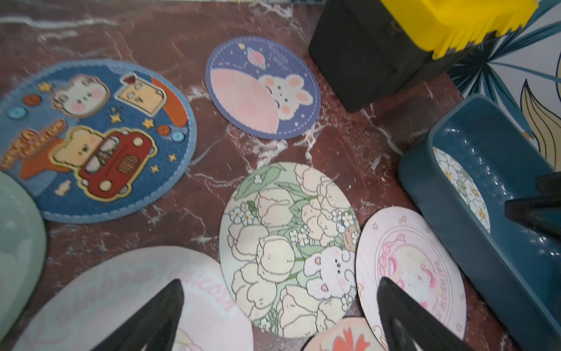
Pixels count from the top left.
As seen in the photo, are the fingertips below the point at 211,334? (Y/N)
N
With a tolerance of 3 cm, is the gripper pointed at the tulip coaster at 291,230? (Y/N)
N
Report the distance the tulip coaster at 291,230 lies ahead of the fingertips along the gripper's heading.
11.9 cm
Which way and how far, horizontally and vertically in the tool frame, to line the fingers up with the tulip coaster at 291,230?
right: 1.4 cm and down: 7.4 cm
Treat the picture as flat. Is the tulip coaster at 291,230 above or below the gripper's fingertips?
above
